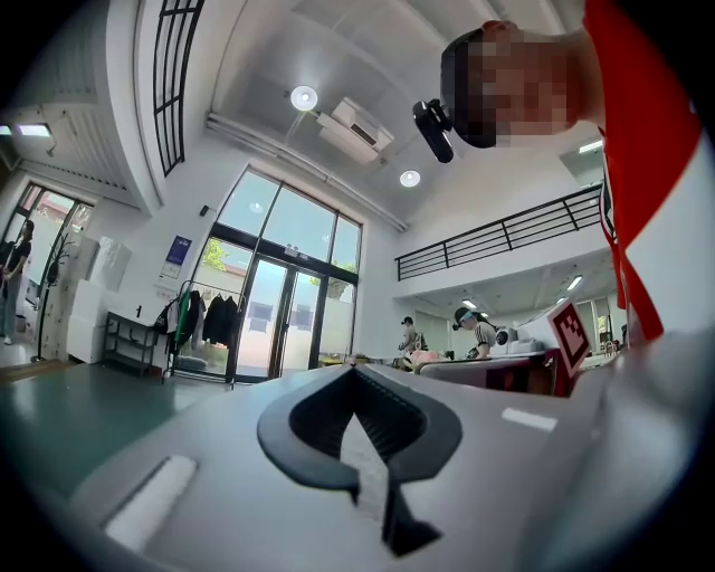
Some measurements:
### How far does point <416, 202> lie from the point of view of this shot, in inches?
206.1 inches

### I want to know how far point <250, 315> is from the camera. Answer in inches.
107.7 inches

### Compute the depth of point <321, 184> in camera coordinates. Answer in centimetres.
392.1 centimetres

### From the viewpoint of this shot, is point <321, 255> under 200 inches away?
yep

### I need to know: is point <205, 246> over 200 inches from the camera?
nope

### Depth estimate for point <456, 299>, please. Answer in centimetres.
520.1 centimetres

